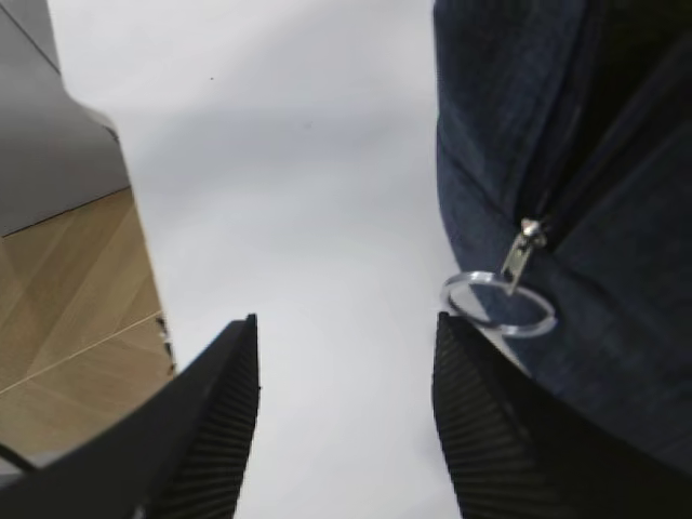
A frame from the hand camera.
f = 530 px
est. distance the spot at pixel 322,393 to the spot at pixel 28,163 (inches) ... 43.9
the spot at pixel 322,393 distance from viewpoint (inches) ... 9.2
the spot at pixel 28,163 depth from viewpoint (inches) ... 43.7
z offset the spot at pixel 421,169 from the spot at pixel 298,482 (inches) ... 2.5
